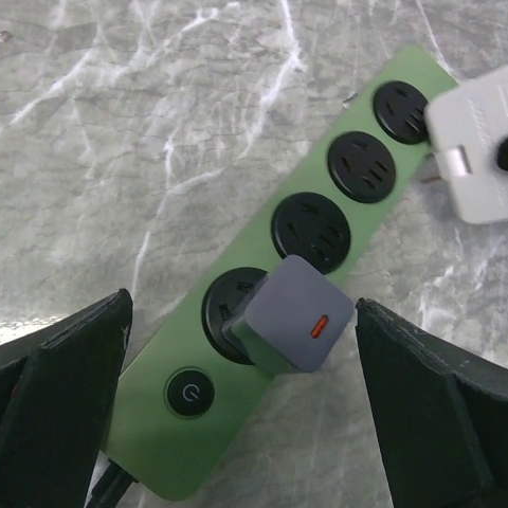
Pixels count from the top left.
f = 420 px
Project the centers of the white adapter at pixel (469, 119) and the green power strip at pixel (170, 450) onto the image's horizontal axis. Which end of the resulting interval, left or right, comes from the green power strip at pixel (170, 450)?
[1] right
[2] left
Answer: 2
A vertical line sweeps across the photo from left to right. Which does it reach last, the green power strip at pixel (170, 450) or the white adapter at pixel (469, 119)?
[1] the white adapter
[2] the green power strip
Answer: 1
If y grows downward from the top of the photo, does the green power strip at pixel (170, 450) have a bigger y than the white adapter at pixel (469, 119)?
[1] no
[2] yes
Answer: 2
